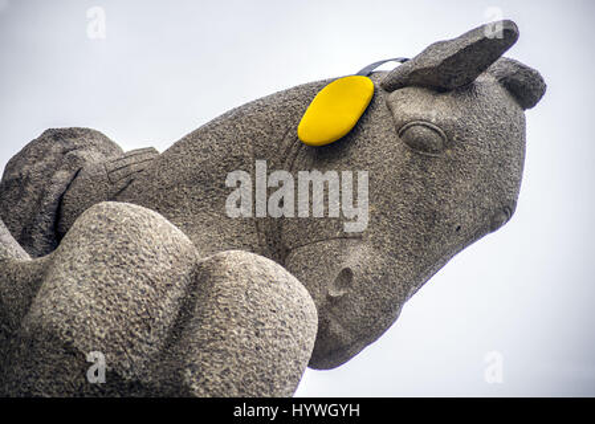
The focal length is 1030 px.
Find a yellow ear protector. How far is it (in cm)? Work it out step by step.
Location: (338, 106)
Endpoints: (302, 141), (403, 57)
Size in the image = sqrt((403 - 302)^2 + (141 - 57)^2) = 131 px
Real size ≈ 50.0 cm
Depth = focal length * real size / size in the image = 1030 * 50.0 / 131 = 393.1 cm
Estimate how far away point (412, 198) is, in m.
3.762
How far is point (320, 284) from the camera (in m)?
3.697
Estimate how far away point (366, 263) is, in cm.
366.9
